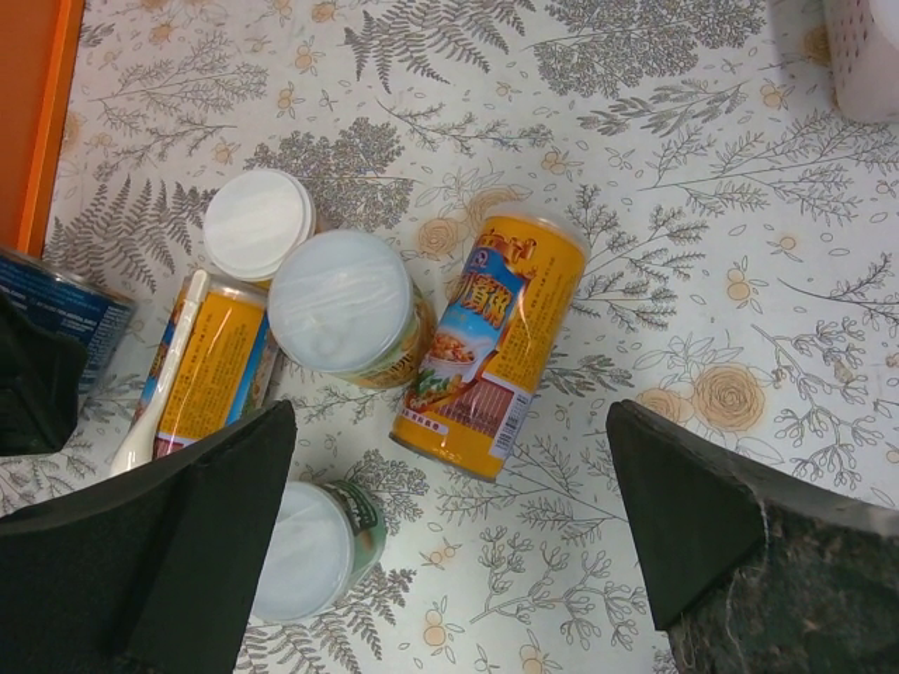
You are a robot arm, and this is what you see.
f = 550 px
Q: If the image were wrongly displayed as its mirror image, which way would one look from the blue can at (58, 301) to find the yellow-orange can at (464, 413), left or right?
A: left
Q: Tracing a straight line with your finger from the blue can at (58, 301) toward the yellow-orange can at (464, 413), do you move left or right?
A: right
